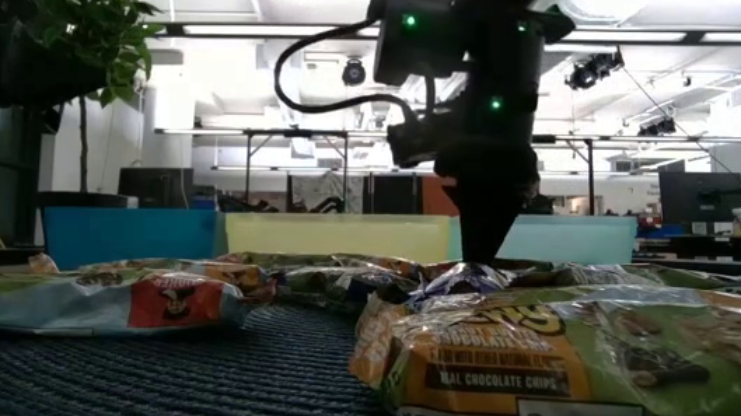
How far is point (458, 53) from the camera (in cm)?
34.4
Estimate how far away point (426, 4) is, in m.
0.35
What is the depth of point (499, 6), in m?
0.38
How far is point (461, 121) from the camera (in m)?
0.35
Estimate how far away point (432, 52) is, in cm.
34.5
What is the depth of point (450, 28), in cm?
33.9
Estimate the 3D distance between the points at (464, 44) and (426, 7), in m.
0.04
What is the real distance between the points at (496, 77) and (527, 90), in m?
0.03
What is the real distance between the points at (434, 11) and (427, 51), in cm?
2.9
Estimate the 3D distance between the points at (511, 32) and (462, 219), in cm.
14.4
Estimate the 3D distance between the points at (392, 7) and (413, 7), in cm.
1.6
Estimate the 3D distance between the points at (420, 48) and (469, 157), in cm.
10.7
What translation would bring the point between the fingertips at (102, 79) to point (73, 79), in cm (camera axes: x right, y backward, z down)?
-1.9, 1.3, 0.3
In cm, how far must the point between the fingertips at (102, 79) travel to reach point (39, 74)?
4.7
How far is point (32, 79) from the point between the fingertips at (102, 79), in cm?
5.3
